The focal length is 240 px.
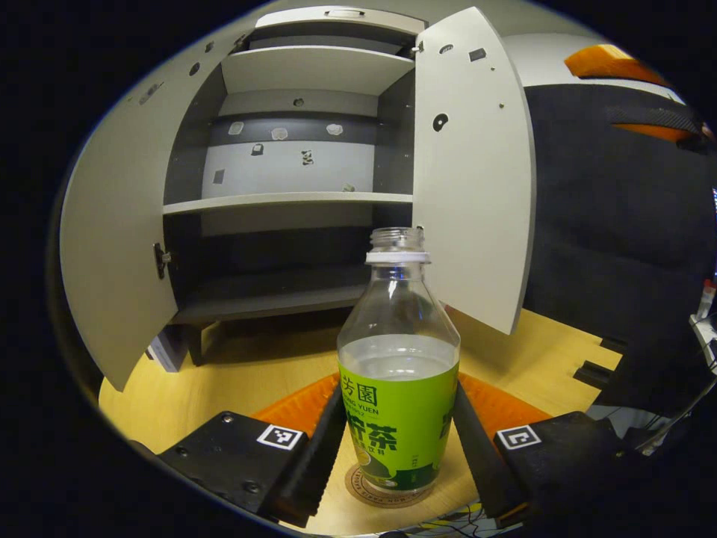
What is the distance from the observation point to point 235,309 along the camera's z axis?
36.2cm

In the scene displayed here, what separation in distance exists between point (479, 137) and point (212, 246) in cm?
64.4

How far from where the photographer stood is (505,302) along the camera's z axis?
24.0cm

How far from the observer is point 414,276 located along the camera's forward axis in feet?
0.34

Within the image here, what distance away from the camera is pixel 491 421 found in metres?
0.07

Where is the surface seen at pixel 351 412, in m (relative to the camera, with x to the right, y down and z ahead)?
(-0.007, 0.080, 0.099)

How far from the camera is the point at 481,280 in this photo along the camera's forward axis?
0.904 feet

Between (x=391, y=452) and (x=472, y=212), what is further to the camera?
(x=472, y=212)

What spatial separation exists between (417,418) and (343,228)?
60.4cm

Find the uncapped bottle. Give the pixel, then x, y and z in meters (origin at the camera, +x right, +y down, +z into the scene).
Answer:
(399, 359), at (0.016, 0.042, 0.091)

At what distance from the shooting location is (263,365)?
1.273ft

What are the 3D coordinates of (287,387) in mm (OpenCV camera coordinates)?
(-123, 213, 332)

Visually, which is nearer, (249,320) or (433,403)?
(433,403)

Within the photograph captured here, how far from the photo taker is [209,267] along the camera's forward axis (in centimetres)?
56.5

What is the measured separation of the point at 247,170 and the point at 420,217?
18.69 inches

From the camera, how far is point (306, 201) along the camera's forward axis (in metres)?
0.36

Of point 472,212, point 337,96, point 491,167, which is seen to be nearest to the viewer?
point 491,167

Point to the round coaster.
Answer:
(371,493)

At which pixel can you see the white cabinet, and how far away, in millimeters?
(296, 198), 352 millimeters

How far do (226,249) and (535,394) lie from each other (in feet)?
2.46
